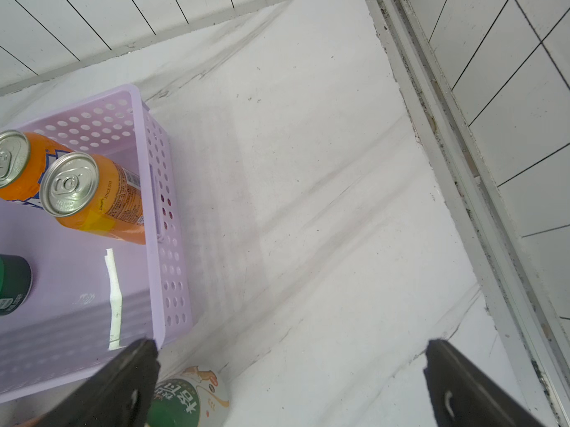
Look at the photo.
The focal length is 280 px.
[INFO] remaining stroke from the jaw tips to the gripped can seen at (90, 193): 14.2 centimeters
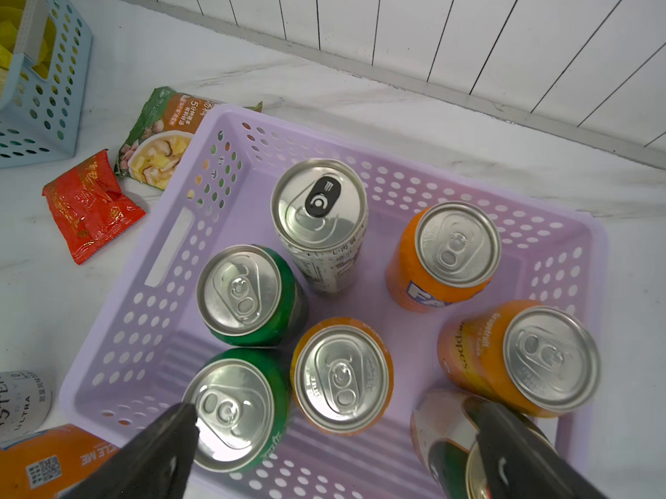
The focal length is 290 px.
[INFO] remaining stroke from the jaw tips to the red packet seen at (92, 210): 23.6 centimeters
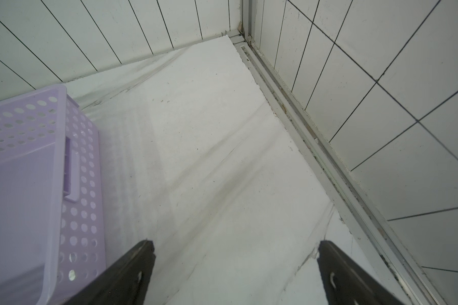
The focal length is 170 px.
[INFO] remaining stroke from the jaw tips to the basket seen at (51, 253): 2.9 centimeters
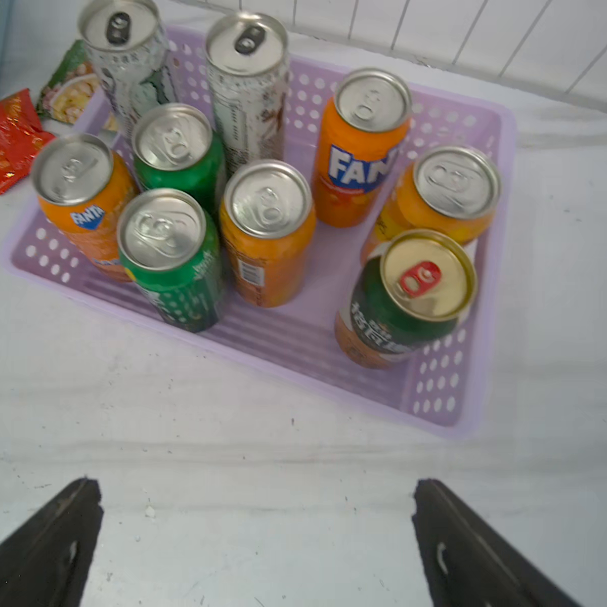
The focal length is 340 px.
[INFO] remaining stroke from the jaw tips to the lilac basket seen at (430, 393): 13.7 centimeters
